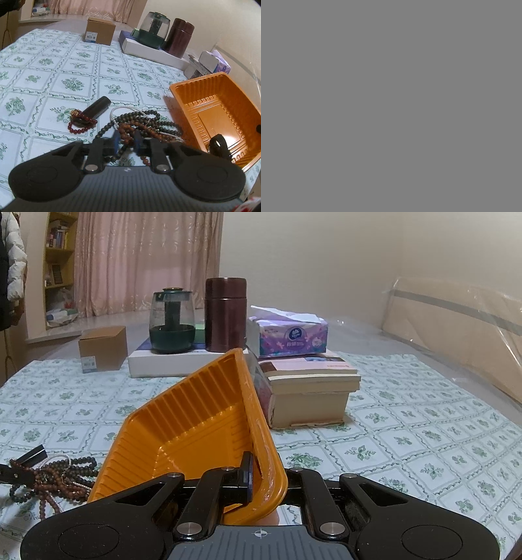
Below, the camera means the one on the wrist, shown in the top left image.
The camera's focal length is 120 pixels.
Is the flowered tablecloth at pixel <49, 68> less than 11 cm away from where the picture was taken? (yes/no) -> No.
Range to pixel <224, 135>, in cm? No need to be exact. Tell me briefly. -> 22 cm.
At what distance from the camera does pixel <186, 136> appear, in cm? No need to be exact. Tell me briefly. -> Maybe 23 cm.
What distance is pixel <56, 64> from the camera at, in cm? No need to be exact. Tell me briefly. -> Approximately 27 cm.
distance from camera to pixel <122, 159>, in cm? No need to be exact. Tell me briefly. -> Somewhere near 16 cm.
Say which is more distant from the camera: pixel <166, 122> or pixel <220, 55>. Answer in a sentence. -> My answer is pixel <220, 55>.
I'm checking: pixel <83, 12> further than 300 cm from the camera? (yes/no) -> No.
